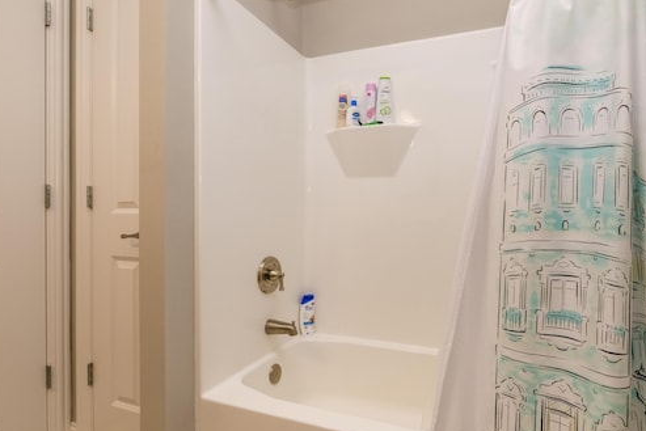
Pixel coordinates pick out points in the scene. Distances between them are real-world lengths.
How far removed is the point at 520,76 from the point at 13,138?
5.74 feet

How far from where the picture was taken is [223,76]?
1331 millimetres

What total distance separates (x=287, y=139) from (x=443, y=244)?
2.75ft

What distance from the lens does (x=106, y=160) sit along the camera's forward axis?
5.19 ft

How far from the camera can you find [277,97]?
1.65 meters

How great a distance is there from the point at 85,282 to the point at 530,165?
1.71 m

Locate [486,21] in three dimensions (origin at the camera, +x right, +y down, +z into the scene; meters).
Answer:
(0.67, -0.79, 1.58)

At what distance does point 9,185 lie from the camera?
1.42m

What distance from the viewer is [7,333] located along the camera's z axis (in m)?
1.38

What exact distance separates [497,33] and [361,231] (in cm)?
99

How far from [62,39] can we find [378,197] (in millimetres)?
1516

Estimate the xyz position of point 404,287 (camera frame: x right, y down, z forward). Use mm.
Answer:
(368, 330, 1668)

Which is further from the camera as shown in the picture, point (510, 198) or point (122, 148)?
point (122, 148)

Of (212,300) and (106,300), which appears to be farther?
(106,300)

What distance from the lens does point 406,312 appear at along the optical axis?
165 centimetres

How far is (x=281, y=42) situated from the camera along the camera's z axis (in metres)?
1.69

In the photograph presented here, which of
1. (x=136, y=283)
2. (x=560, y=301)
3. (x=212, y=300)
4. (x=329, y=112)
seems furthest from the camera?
(x=329, y=112)

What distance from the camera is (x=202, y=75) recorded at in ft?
4.05

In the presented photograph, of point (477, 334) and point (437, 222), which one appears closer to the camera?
point (477, 334)

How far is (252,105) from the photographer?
1.49m

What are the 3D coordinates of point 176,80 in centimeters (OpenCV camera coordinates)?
(-46, -42, 116)

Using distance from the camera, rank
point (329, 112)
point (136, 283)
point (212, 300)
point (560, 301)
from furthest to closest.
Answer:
point (329, 112) > point (136, 283) > point (212, 300) > point (560, 301)

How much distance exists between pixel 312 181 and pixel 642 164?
4.31ft
